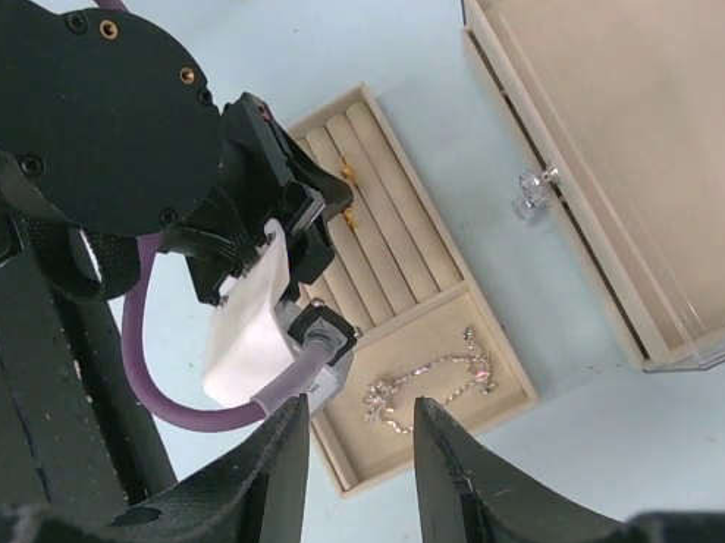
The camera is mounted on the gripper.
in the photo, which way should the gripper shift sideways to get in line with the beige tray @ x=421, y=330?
right
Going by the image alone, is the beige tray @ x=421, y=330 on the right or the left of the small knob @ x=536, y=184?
left
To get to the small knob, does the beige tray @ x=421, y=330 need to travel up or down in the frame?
up
